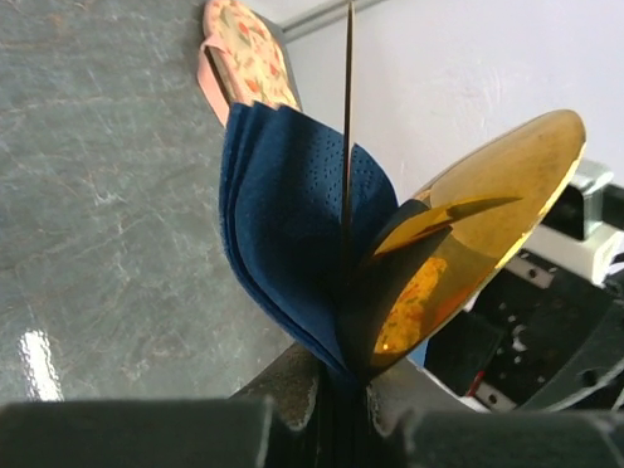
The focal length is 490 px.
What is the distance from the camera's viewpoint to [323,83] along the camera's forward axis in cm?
91.0

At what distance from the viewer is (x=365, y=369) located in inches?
3.66

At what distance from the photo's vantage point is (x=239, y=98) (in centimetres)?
65.9

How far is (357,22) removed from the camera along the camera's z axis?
34.31 inches

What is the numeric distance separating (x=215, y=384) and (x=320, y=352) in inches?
18.02

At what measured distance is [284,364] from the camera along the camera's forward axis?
0.10 meters

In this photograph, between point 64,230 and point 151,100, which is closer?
point 64,230

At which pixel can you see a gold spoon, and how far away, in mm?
(496, 210), 92 mm

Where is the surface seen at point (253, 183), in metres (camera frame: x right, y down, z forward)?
(-0.012, -0.010, 0.104)

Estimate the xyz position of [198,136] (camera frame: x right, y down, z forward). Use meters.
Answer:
(-0.134, -0.115, 0.600)

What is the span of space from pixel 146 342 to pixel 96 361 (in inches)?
2.16

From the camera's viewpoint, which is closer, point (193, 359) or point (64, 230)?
point (64, 230)

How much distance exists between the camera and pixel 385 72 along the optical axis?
85.9cm

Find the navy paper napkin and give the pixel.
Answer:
(288, 223)

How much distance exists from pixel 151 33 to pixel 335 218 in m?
0.54

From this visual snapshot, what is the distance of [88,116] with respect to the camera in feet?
1.53

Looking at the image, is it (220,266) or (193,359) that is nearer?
(193,359)

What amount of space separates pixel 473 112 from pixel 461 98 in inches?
1.25

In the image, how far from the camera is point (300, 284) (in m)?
0.10
